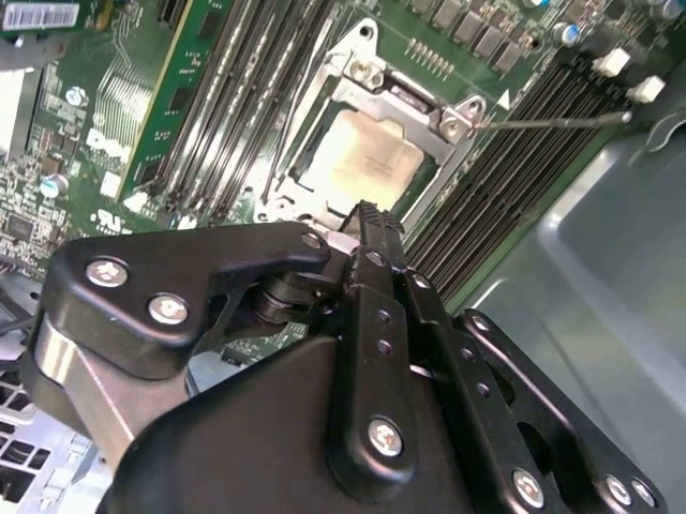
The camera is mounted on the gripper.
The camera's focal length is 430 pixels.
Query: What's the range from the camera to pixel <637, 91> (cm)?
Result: About 16.7cm
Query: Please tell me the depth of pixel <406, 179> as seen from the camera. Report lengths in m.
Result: About 0.192m
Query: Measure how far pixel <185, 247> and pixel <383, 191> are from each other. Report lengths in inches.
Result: About 4.9in
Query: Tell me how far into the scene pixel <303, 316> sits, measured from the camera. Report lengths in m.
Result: About 0.112m
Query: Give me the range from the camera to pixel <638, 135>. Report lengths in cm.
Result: About 18.2cm
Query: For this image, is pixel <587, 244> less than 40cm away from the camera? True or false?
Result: True
